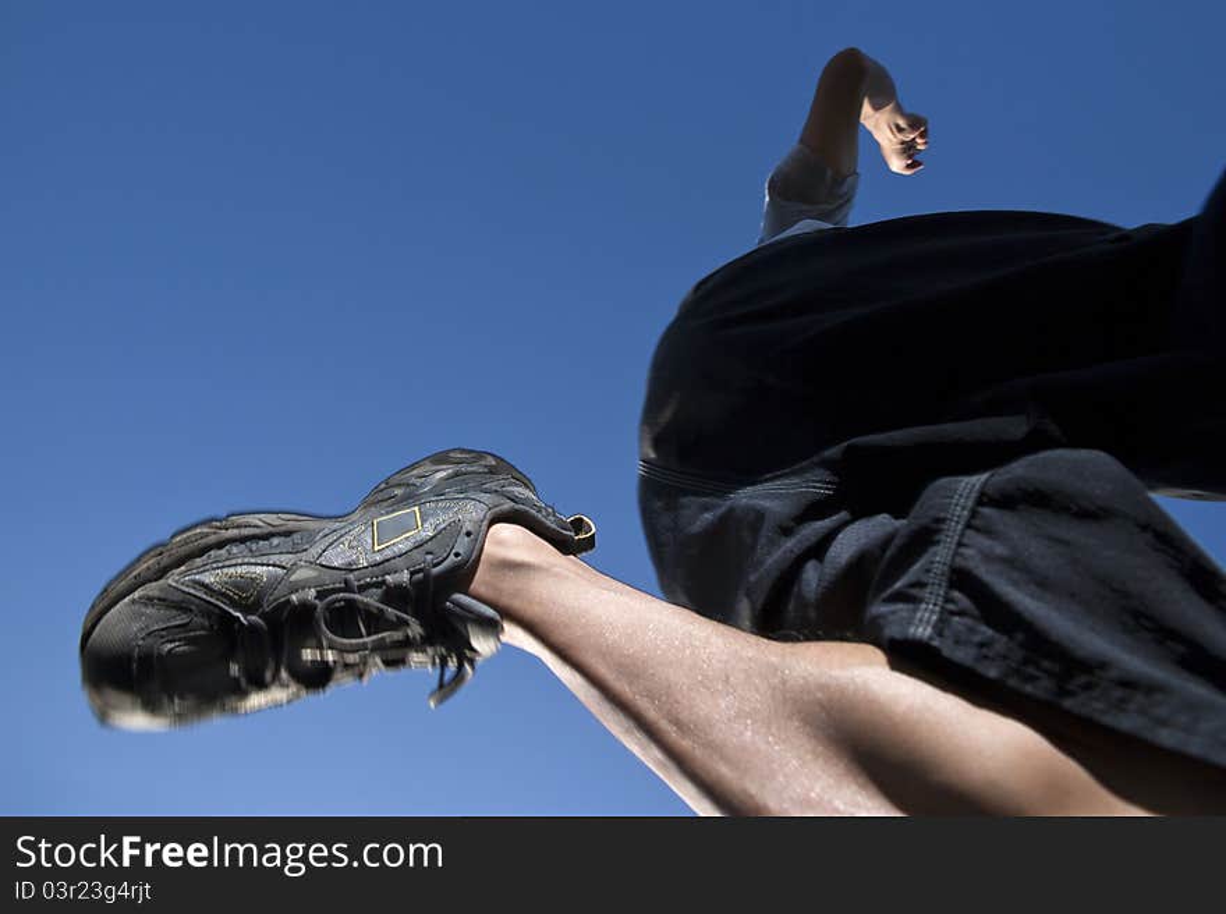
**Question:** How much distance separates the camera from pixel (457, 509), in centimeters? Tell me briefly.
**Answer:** Pixel (457, 509) sits about 78.3 centimeters away.

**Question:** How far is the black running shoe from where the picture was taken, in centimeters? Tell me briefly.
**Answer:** It's 76.9 centimeters away.

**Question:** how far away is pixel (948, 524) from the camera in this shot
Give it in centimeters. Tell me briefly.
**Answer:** Around 63.0 centimeters.

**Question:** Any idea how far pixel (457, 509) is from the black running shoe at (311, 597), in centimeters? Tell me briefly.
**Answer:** 9.0 centimeters

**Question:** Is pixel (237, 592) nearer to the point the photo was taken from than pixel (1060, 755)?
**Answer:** No.

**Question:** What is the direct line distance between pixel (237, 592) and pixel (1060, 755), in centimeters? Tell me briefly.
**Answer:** roughly 42.7 centimeters

